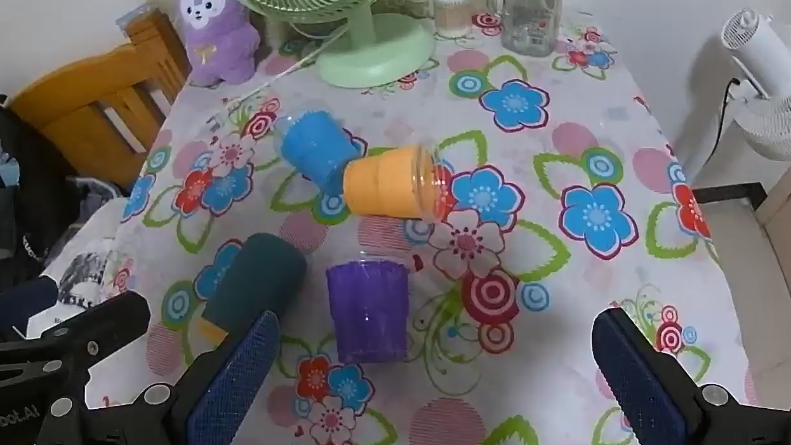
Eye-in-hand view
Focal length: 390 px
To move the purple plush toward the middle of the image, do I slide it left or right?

right

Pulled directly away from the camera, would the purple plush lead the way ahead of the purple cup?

yes

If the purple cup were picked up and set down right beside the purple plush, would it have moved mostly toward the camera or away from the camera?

away from the camera

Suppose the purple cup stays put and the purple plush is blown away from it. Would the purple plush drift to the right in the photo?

no

